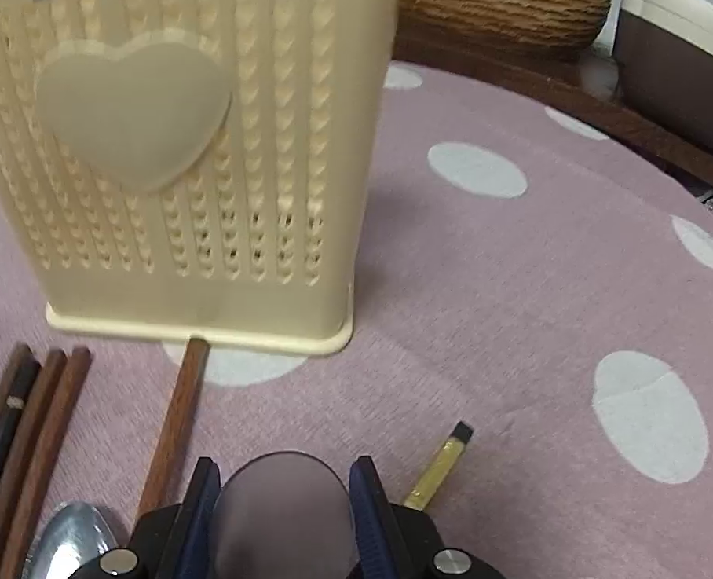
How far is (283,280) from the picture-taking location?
0.164m

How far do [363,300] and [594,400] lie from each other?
0.111m

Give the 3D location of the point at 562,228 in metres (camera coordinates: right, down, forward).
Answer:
(0.128, -0.040, 0.279)

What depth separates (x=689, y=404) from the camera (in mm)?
190

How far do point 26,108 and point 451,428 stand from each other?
0.580 ft

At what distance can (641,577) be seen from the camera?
12.9 cm

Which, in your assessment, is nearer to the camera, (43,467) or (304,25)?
(304,25)

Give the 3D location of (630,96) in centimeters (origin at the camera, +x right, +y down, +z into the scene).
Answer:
(36.5, -25.9, 52.4)

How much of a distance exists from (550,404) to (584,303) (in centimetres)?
7.2

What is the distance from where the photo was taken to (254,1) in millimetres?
97

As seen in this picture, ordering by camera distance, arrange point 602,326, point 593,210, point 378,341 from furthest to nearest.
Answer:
1. point 593,210
2. point 602,326
3. point 378,341

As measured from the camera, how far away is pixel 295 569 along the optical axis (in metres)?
0.093

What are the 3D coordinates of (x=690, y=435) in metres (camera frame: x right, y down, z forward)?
(0.158, 0.059, 0.177)

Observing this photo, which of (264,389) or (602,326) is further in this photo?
(602,326)

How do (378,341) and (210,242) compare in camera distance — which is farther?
(378,341)

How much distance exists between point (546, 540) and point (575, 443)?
1.73 inches

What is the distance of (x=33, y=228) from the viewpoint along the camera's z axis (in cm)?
14.4

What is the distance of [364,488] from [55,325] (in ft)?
0.508

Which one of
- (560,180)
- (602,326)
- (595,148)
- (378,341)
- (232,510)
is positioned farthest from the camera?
(595,148)

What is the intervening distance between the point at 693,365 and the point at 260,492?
0.229m

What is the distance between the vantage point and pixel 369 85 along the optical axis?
115mm

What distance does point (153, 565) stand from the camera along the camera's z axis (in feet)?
0.231

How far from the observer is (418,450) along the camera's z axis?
0.526 ft
